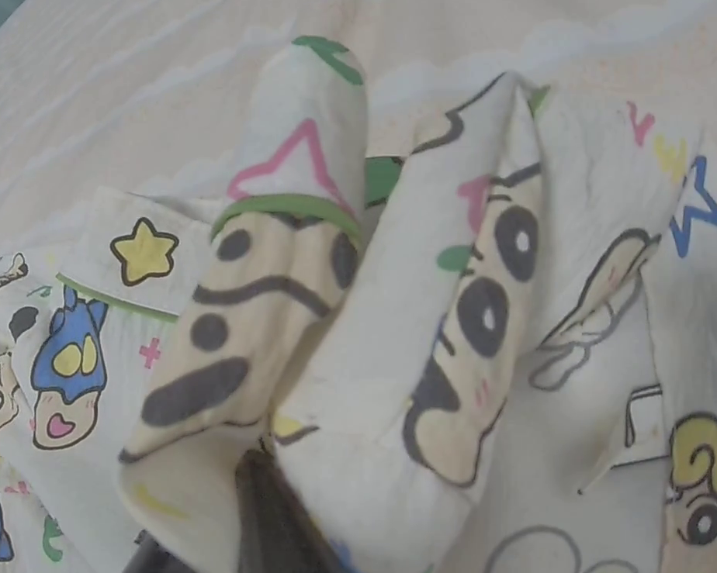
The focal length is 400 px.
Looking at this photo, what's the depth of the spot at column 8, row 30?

Around 69.7 centimeters.

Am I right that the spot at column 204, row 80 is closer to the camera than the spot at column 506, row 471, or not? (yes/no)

No.

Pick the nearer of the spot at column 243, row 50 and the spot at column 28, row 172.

The spot at column 243, row 50.

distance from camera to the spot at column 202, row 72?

Around 19.1 centimeters.

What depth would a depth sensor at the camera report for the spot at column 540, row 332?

Around 12.4 centimeters.

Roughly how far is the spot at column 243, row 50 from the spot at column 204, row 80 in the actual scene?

Around 2.7 centimeters.

